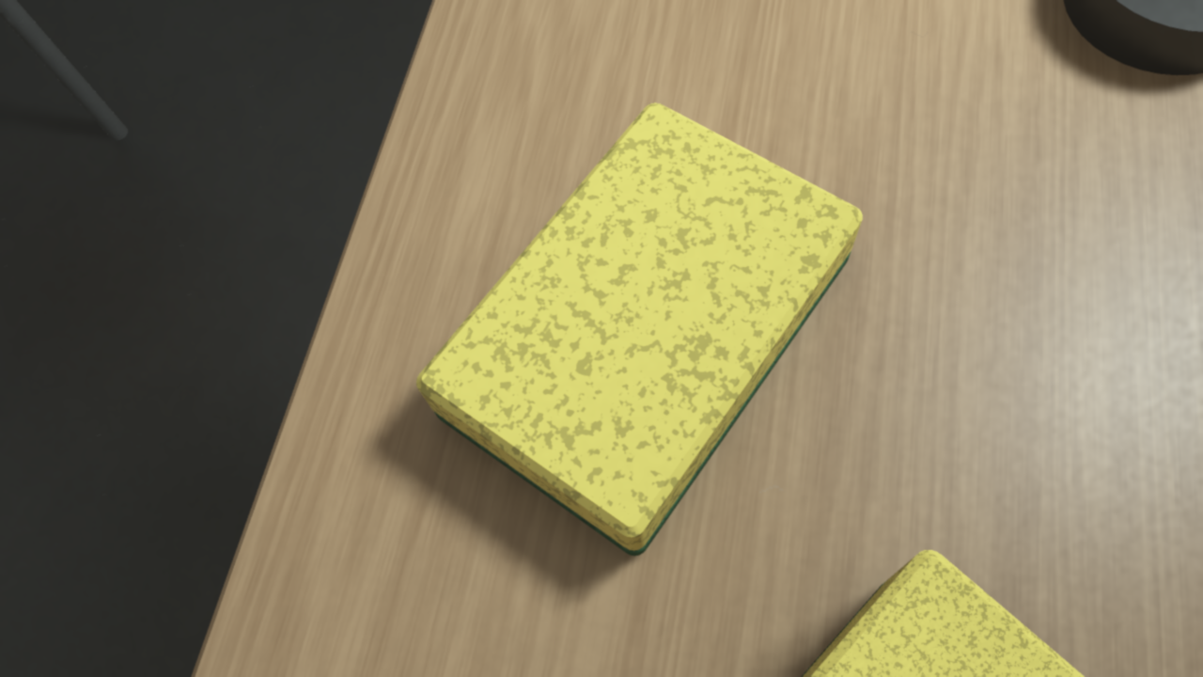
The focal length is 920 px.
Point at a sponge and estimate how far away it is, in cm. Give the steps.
Position in the image: (641, 322)
Edge pixels: (521, 477), (749, 151)
Apparent size = √((749 - 521)² + (477 - 151)²) = 398 px
Actual size ≈ 11.0 cm
Distance from the camera = focal length × actual size / apparent size = 920 × 11.0 / 398 = 25.4 cm
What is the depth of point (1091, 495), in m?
0.24
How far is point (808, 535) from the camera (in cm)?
23.8
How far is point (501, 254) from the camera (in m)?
0.28
